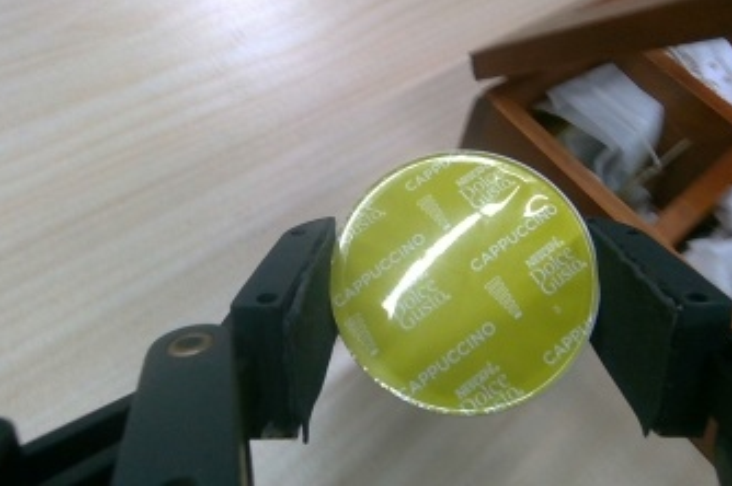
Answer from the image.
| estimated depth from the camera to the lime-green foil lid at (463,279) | 0.080m |
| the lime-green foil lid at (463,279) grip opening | 0.045m |
